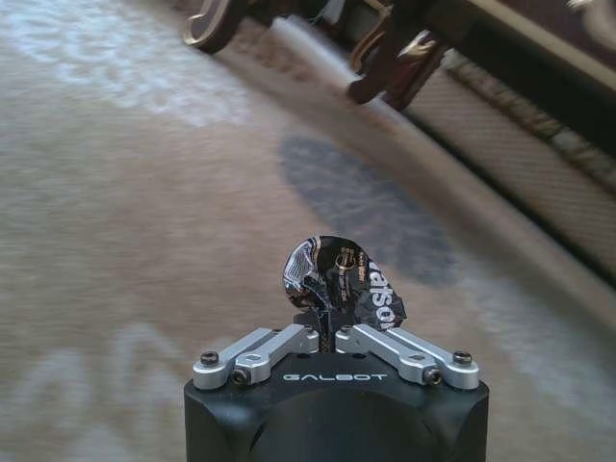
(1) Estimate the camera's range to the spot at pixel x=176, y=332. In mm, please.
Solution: 250 millimetres, roughly.
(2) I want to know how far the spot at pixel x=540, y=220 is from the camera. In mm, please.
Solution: It's 1455 millimetres away.
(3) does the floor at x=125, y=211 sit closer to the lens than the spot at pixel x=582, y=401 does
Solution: yep
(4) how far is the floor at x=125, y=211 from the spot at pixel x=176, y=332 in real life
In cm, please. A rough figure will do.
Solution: Around 12 centimetres.
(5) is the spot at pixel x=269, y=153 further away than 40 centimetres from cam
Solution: yep
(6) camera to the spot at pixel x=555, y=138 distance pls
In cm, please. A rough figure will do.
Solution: The depth is 129 centimetres.
